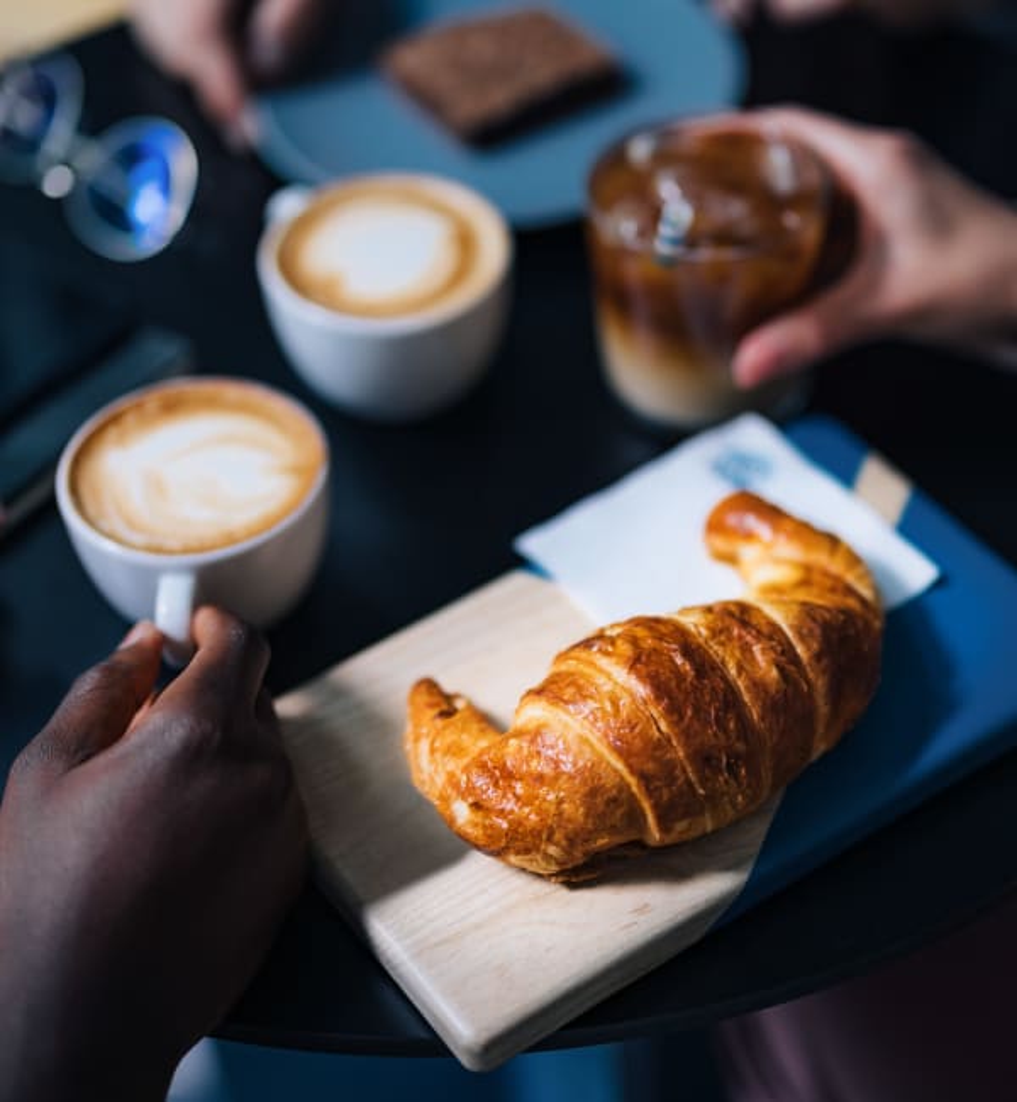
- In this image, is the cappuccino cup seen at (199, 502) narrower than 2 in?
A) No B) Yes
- A)
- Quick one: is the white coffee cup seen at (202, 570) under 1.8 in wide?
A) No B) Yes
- A)
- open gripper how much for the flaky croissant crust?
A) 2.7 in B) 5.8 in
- A)
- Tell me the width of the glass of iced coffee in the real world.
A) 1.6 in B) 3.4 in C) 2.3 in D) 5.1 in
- B)
